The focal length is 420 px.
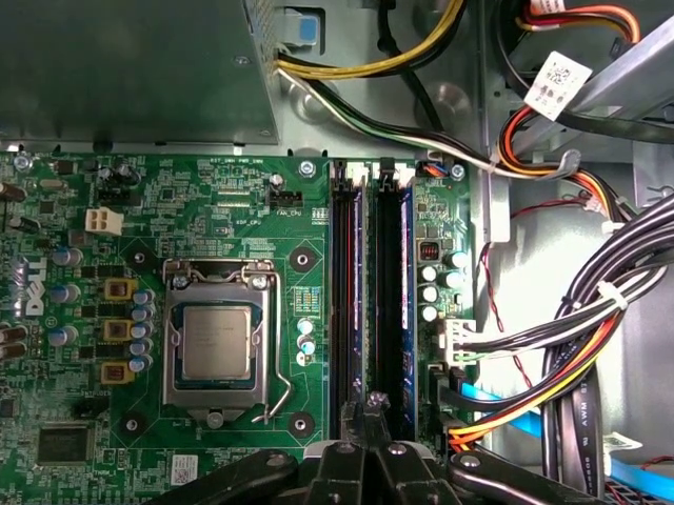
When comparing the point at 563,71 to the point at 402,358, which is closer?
the point at 563,71

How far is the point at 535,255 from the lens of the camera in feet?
0.71

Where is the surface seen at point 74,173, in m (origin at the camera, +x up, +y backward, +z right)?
(0.040, -0.194, -0.123)

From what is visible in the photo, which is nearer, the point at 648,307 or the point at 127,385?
the point at 127,385

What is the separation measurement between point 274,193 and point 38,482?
0.542 feet

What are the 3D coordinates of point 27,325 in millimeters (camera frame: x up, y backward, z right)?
(-31, -188, -140)

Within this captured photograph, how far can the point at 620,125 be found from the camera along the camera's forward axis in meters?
0.14

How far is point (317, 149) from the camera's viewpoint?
0.690 feet

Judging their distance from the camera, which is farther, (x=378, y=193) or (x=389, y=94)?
(x=389, y=94)

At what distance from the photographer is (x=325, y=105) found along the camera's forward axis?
0.19 metres

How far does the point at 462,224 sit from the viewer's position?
201 millimetres

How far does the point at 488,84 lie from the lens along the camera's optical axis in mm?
213

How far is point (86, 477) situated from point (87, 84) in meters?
0.17

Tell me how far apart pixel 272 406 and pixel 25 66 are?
159mm

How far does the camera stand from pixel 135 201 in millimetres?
194

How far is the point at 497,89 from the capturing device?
0.21 m

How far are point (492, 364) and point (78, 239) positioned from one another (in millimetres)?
202
